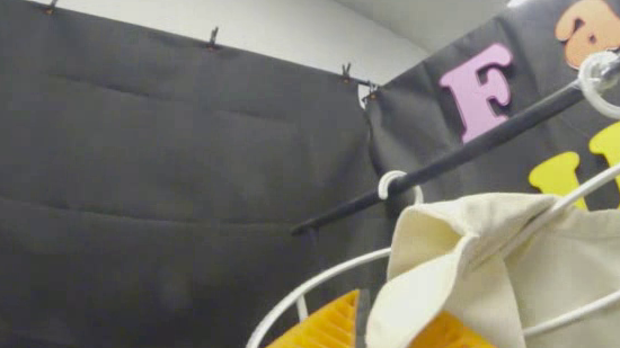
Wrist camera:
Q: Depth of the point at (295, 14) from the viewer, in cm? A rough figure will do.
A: The depth is 191 centimeters.
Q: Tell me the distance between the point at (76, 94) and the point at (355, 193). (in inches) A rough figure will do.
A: Close to 36 inches.
